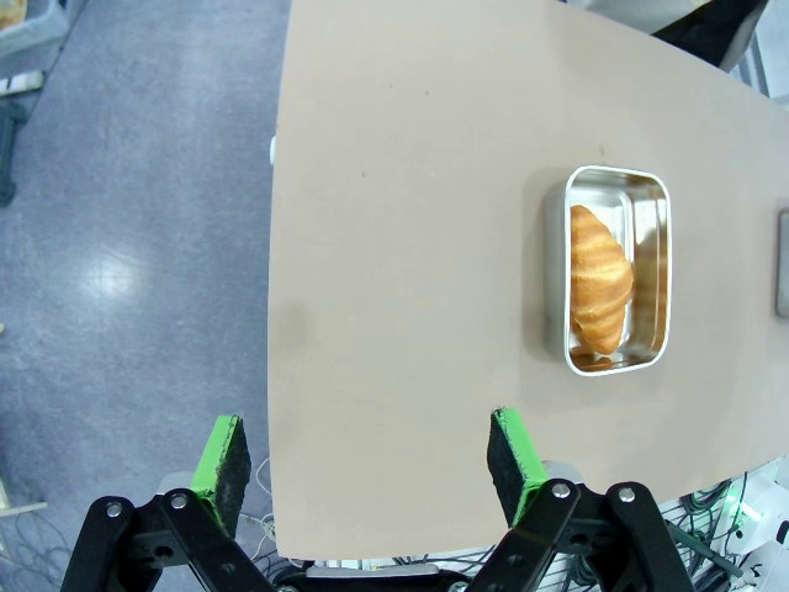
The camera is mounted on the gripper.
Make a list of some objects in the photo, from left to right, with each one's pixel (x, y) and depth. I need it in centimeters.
croissant: [602, 278], 36.8 cm
metal tray: [634, 205], 40.8 cm

